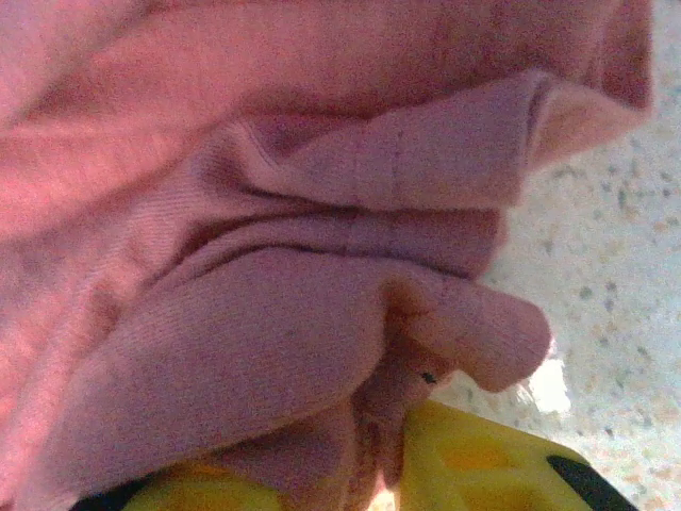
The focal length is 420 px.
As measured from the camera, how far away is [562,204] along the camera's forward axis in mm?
79

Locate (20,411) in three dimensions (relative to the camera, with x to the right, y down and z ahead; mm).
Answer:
(-81, 38, 104)

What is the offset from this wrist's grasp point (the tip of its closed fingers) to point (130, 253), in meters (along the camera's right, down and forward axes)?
(-0.049, -0.036, 0.000)

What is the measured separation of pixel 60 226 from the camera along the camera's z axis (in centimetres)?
10.1

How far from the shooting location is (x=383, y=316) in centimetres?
7.6

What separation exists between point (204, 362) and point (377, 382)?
0.034m

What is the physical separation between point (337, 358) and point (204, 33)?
6.7cm

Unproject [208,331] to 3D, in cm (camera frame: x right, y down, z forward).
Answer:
(-2.3, 1.2, 7.0)

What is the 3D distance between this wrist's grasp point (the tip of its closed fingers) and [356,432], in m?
0.011

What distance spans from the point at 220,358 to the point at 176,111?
0.176ft

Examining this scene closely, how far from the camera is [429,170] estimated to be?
73 millimetres

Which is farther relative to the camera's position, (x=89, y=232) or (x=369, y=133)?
(x=89, y=232)

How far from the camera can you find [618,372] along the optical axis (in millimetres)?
86

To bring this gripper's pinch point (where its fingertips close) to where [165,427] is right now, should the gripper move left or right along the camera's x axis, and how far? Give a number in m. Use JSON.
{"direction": "left", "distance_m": 0.029}

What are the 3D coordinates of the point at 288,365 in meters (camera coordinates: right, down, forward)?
(-0.009, 0.017, 0.067)

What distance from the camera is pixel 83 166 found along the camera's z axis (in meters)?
0.095

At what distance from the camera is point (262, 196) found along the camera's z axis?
0.278 feet

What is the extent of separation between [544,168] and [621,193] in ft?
0.052

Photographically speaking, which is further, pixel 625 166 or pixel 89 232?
pixel 89 232

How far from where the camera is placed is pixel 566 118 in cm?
7.5

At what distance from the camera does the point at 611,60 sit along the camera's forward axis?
7.5cm

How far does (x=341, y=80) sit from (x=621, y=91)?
5.2 cm

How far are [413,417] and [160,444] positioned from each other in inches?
1.72

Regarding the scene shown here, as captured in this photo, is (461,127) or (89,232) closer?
(461,127)
